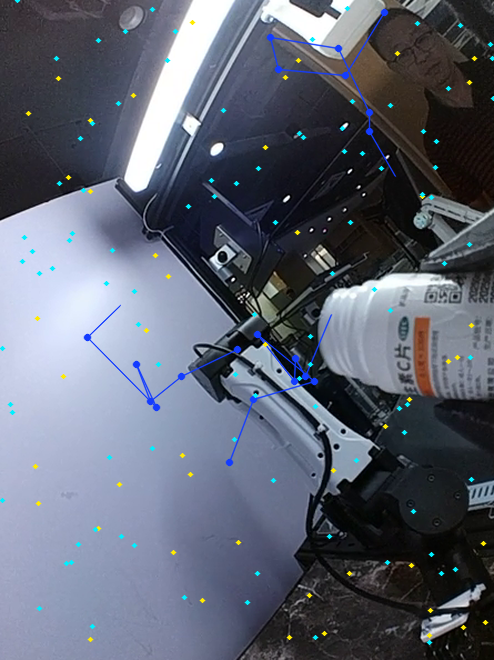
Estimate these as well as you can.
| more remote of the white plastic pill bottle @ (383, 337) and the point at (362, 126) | the point at (362, 126) |
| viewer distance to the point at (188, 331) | 798 mm |
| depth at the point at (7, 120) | 2019 mm |
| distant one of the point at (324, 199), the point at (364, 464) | the point at (324, 199) |
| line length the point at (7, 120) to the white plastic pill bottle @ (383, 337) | 2964 mm |
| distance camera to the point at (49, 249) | 710 mm |
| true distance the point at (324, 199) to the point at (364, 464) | 5799 mm |
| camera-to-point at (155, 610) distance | 510 mm |
